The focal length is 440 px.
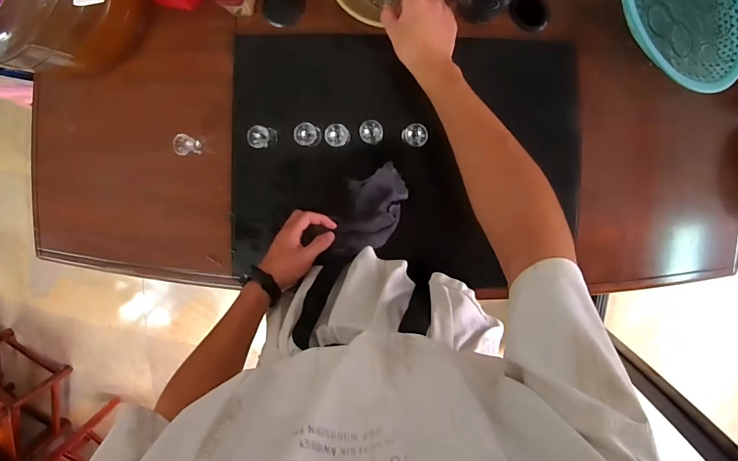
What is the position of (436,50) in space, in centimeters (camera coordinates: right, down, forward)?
(7.6, -18.7, 43.7)

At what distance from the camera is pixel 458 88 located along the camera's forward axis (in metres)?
0.434

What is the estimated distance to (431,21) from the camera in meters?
0.440

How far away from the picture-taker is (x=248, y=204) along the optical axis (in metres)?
0.646

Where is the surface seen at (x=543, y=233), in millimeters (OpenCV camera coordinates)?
(151, 7, 361)

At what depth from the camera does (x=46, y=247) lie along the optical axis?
2.178 feet

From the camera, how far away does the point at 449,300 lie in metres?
0.516

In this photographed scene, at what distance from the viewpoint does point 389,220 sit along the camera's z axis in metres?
0.618

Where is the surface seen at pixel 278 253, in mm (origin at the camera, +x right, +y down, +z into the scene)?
(-117, 32, 569)

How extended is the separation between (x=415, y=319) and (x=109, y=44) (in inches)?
22.33

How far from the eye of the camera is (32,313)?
58.03 inches

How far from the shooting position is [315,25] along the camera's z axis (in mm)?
597

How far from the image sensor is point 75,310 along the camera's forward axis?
1504 millimetres
